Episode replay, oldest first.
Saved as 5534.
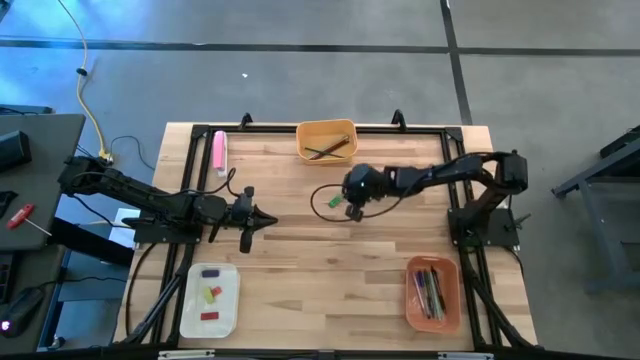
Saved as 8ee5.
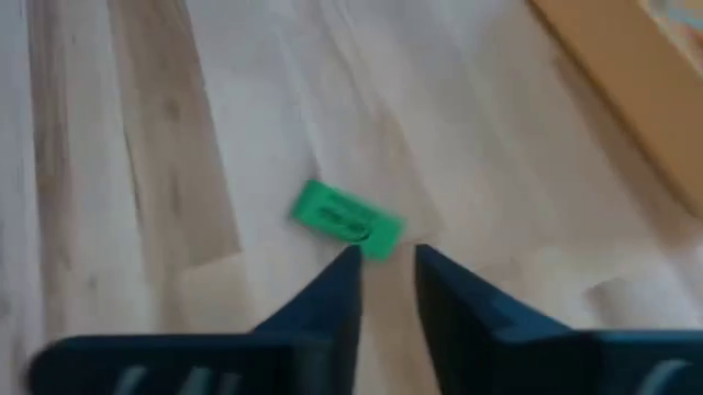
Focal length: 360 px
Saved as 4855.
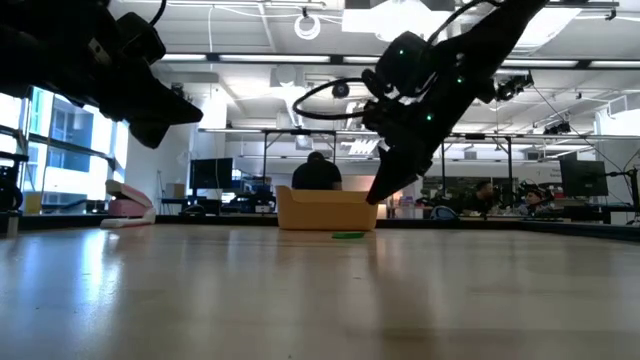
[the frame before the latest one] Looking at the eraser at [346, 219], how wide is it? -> ~0.8 inches
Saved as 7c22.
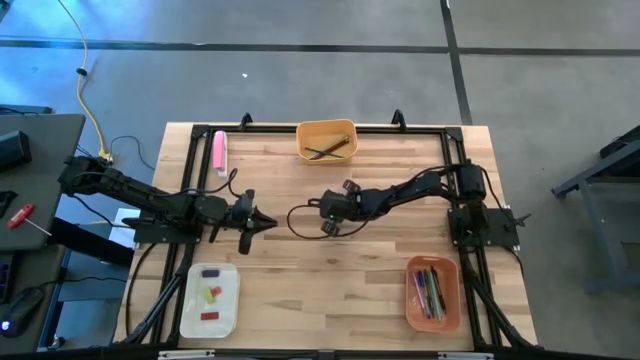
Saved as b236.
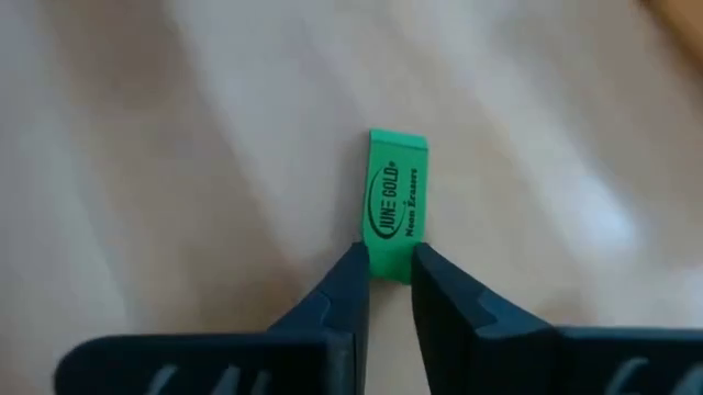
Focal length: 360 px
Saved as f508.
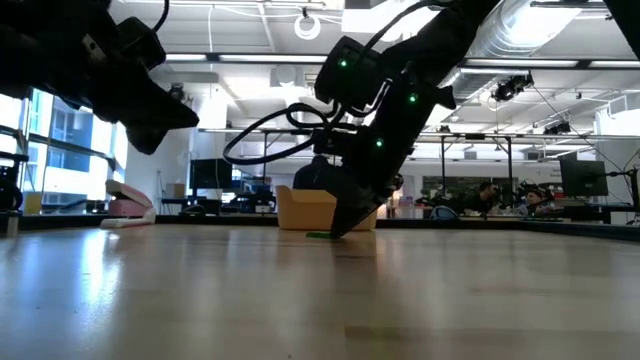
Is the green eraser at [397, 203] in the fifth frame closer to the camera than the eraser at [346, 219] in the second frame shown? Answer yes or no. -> yes
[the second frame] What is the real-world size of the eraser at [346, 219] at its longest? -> ~2.0 inches
